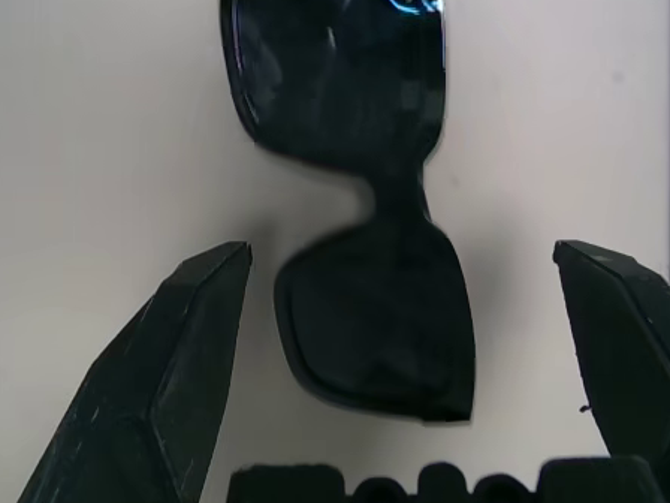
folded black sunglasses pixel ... (350,125)
